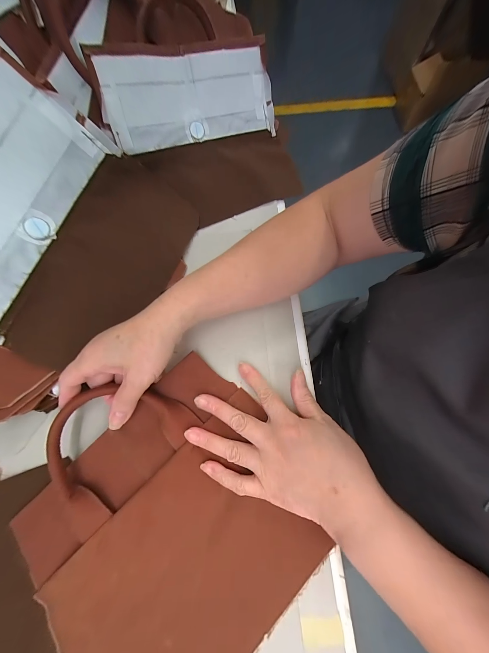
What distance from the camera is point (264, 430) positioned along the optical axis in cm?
23.3

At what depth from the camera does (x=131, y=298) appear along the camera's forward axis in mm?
327

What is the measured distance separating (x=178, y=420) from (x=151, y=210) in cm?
25.5

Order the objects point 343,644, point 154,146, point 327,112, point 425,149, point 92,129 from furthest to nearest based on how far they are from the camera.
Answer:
1. point 327,112
2. point 154,146
3. point 92,129
4. point 343,644
5. point 425,149

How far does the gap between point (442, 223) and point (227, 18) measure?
0.385 m

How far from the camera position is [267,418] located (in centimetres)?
24.7

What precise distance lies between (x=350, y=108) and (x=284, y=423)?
1959 mm

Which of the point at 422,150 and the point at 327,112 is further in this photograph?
the point at 327,112

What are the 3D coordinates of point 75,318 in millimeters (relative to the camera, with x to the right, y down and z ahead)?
(-201, -9, 289)

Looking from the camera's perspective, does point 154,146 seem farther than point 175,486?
Yes

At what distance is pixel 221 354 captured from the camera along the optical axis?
0.924ft

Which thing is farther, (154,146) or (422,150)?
(154,146)

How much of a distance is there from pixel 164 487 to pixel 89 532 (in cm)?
7.1

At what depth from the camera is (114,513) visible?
22.2 centimetres

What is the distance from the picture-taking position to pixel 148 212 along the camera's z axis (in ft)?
1.009

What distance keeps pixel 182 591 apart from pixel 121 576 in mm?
54

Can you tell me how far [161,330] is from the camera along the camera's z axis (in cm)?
22.0

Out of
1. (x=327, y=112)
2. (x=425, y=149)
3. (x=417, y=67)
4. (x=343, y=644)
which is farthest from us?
(x=327, y=112)

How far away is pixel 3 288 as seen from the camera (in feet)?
0.794

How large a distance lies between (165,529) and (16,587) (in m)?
0.135

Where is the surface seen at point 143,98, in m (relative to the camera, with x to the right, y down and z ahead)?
(-0.119, -0.270, 0.288)

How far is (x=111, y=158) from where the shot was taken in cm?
27.2

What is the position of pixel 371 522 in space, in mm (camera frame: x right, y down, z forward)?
(93, 142, 177)
